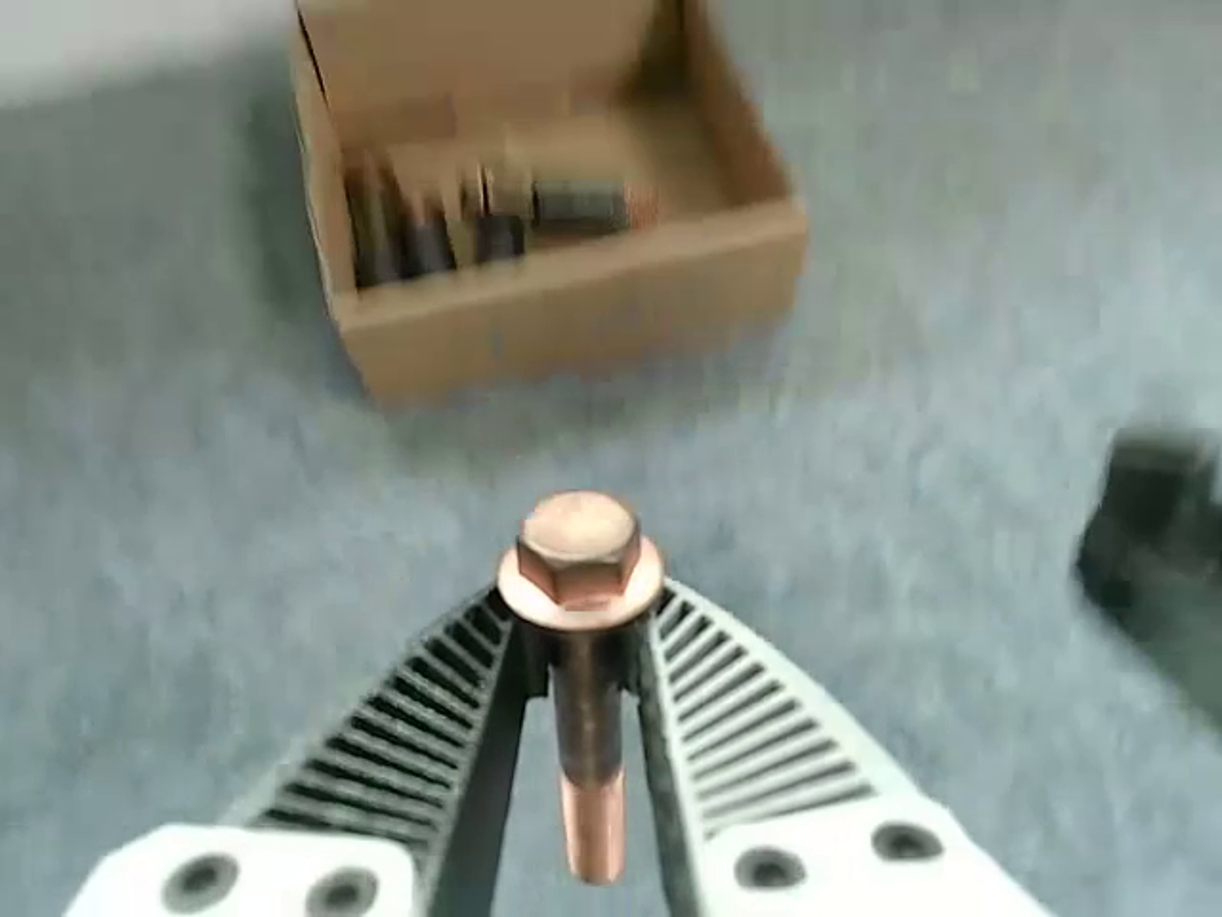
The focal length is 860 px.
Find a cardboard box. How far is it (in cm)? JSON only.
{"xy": [587, 86], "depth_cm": 36.7}
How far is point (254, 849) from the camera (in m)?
0.072
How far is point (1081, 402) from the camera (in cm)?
30.5
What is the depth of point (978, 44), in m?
0.394
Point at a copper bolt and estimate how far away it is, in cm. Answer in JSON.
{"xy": [579, 574], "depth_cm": 10.6}
